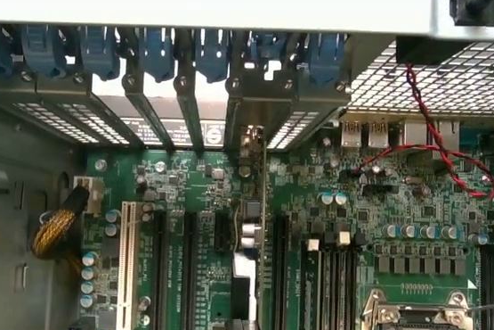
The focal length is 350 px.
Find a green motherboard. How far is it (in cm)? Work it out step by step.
Position in the image: (364, 300)
Opposite edges: (85, 251), (480, 285)
Size in the image = √((480 − 85)² + (285 − 251)²) = 396 px
Actual size ≈ 27.3 cm
Depth = focal length × actual size ÷ size in the image = 350 × 27.3 ÷ 396 = 24.1 cm
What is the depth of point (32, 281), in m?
0.19
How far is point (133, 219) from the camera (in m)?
0.23
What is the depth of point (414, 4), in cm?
9.5
